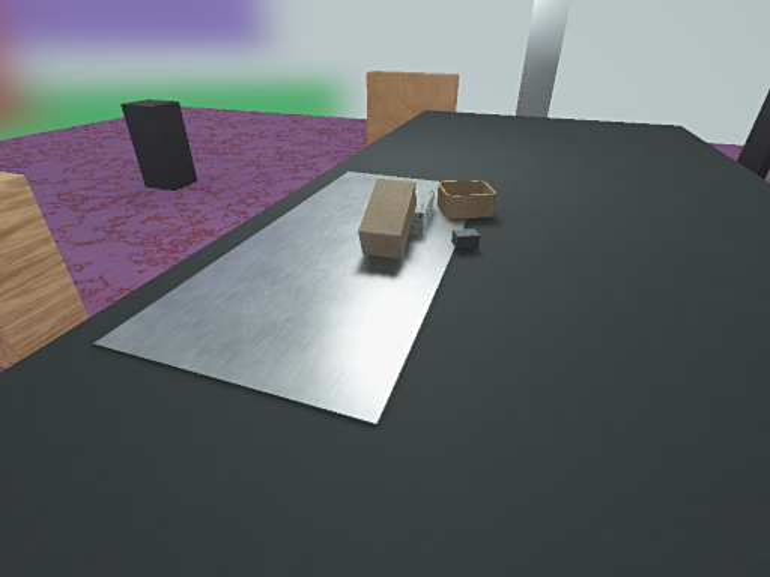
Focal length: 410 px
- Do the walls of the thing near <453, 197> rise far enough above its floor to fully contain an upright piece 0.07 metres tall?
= no
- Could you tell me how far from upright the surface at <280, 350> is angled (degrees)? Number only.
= 90
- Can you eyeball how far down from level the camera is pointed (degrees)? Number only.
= 32
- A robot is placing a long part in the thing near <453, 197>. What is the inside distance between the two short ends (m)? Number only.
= 0.07
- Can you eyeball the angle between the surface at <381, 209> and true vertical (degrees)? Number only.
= 67
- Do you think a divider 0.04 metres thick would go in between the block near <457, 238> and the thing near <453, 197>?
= yes
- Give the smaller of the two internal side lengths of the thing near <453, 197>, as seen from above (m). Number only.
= 0.06
